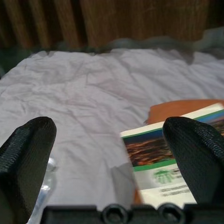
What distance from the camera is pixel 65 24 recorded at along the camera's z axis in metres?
0.837

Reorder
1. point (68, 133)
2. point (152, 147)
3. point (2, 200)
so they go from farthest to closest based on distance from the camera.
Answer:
point (68, 133), point (152, 147), point (2, 200)

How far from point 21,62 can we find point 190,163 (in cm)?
105.5

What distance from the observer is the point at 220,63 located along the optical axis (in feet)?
2.492

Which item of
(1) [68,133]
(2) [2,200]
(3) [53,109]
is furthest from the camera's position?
(3) [53,109]

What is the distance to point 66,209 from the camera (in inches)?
1.94

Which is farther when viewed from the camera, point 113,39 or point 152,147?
point 113,39

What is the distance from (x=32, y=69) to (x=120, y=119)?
58.3 centimetres

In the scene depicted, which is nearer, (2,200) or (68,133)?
(2,200)

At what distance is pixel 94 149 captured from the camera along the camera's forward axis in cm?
46.9

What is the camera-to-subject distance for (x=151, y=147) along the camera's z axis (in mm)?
318

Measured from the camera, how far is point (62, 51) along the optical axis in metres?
0.959

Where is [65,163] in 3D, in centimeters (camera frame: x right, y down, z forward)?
(-11.1, 12.3, 44.2)

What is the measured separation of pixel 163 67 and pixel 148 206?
2.532 ft

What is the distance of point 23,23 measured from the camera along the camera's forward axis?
2.900ft

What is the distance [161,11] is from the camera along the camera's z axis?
2.575 feet

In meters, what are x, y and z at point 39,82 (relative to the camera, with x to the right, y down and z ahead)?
(-0.312, -0.128, 0.789)

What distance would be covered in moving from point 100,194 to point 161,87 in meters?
0.427

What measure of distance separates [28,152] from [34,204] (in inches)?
0.93

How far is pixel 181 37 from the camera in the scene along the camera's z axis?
2.434 ft

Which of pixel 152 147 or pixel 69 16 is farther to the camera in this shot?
pixel 69 16

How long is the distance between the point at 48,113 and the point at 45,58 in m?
0.458

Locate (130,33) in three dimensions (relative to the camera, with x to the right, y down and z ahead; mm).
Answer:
(85, -365, 882)
